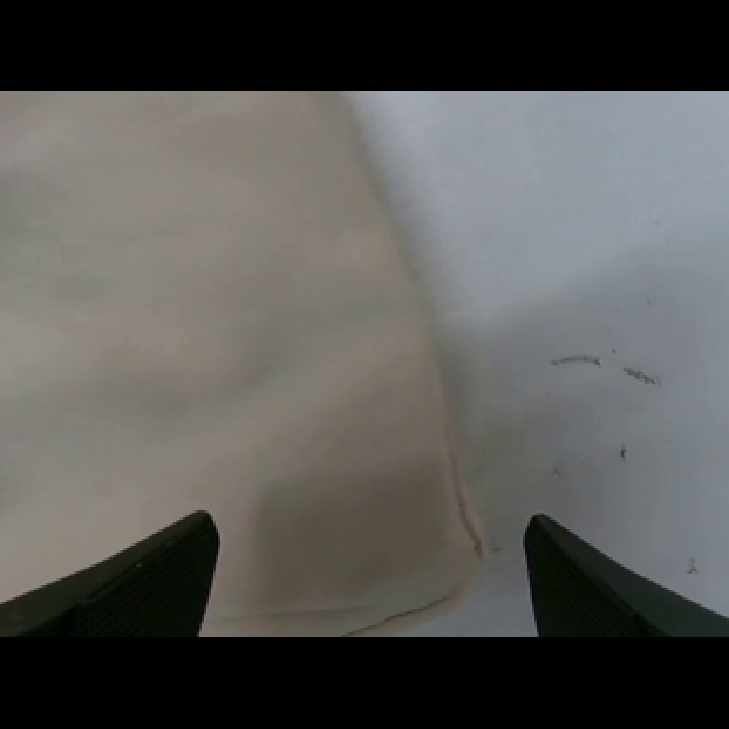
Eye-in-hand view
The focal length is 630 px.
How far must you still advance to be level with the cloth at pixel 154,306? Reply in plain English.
7.2cm ahead.
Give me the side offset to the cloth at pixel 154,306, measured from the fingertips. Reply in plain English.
For the cloth at pixel 154,306: 6.7cm to the left.
